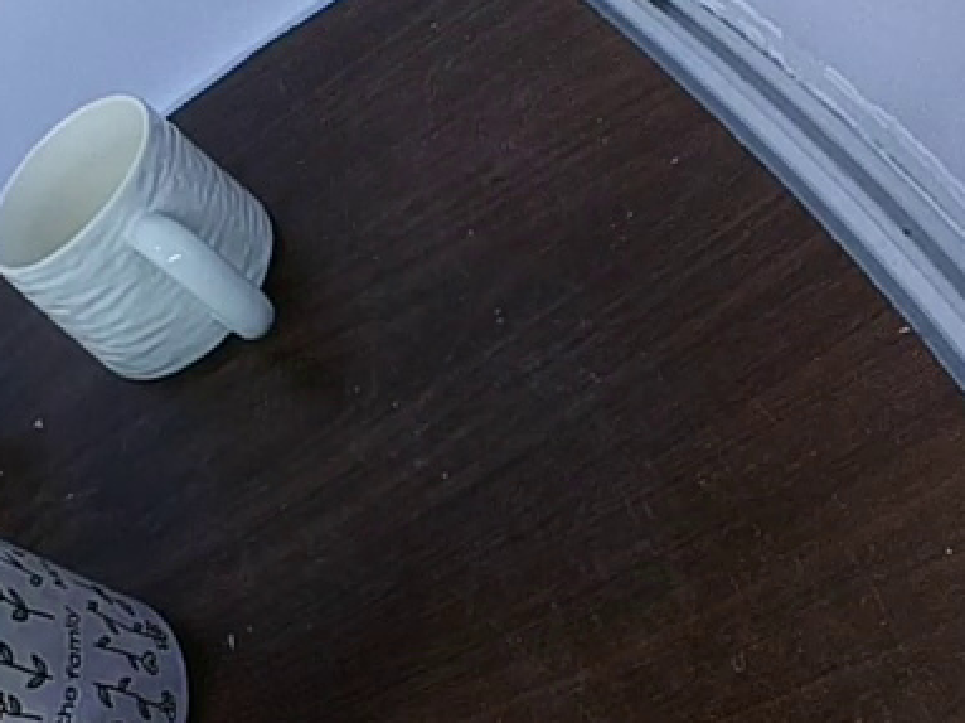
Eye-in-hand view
- Relative to the cream mug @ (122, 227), is the camera's pointing error a rightward one?
- yes
- If arms enter from the left and right edges of the photo and the nearer arm always does the grasp, should the right arm take the cream mug?
- no
